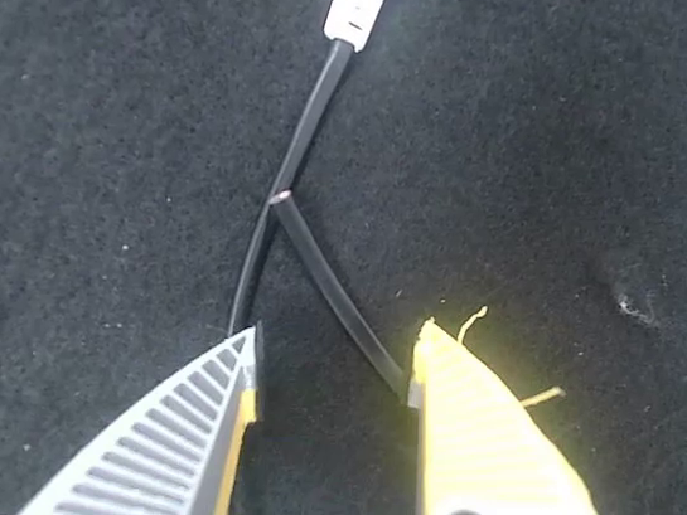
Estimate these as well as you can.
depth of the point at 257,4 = 12.8cm
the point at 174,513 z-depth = 7.8cm
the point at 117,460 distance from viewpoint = 8.7cm
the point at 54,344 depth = 12.2cm
